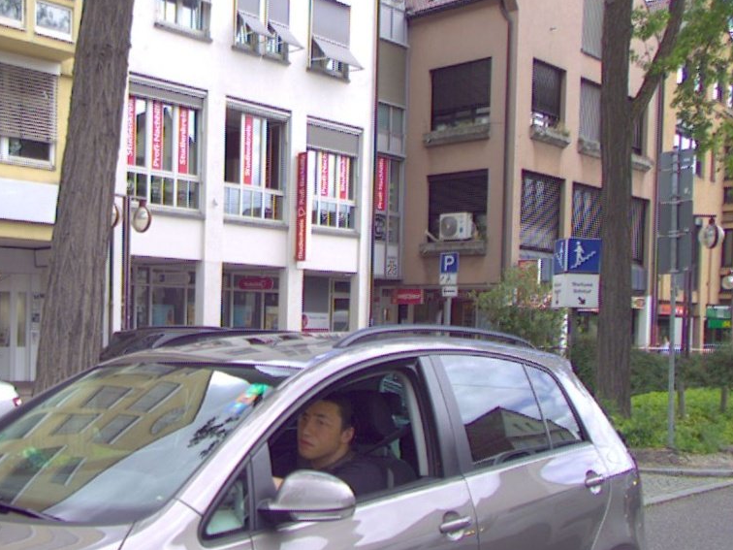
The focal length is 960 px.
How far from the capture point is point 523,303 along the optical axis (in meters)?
26.6

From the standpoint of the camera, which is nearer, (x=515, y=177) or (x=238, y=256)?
(x=238, y=256)

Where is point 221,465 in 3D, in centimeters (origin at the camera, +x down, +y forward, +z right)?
(83, 430, -65)

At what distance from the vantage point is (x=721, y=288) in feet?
143

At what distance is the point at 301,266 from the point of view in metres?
26.3

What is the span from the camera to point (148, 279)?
25399mm

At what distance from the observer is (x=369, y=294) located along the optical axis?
28.8 metres

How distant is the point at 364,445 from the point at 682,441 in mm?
10699

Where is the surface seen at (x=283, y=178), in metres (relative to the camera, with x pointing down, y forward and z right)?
(-2.49, 26.22, -2.26)

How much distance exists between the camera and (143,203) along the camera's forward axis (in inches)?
865

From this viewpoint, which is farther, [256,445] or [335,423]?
[256,445]

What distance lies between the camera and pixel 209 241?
23578mm

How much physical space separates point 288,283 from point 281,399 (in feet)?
75.7

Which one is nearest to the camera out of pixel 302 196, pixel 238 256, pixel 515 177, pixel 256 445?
pixel 256 445

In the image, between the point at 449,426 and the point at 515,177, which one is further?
the point at 515,177

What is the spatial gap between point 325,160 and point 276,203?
6.28ft

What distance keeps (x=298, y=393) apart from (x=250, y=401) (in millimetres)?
167

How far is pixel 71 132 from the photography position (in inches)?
296

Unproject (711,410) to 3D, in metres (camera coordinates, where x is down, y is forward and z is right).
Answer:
(2.05, 16.17, 5.12)

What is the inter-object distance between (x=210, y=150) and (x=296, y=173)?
10.4 feet

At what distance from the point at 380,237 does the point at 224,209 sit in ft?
20.0

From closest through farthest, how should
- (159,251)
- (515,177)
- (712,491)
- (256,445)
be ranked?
(256,445)
(712,491)
(159,251)
(515,177)

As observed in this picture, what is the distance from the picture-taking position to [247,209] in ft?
88.0
